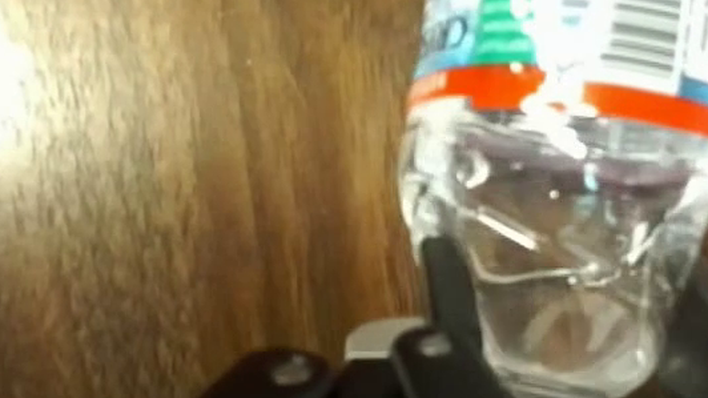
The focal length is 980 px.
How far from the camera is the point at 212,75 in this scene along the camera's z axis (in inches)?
7.72

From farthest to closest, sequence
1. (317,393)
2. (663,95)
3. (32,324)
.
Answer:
1. (32,324)
2. (663,95)
3. (317,393)

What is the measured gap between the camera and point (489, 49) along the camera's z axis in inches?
5.92

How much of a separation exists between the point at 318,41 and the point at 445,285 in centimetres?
7.2

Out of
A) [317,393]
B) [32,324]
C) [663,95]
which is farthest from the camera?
[32,324]

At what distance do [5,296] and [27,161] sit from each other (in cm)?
2.6

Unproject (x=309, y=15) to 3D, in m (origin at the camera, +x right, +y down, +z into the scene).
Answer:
(-0.009, -0.038, 0.199)

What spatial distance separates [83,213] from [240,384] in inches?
3.35

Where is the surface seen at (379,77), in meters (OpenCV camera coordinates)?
(0.005, -0.025, 0.199)

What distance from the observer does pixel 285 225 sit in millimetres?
195

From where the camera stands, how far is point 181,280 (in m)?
0.193

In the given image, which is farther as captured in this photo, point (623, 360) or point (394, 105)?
point (394, 105)

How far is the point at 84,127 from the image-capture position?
0.193m

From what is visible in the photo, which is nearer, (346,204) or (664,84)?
(664,84)

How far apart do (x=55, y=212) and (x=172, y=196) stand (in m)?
0.022

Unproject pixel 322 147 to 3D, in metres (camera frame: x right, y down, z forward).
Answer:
(-0.006, -0.011, 0.197)

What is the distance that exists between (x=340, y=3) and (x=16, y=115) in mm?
67

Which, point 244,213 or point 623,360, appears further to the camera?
point 244,213

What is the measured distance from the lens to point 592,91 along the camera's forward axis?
14.5cm

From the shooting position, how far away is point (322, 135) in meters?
0.197

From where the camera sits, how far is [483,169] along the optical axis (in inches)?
5.98

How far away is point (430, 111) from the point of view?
0.157 metres

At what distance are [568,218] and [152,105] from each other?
0.089m
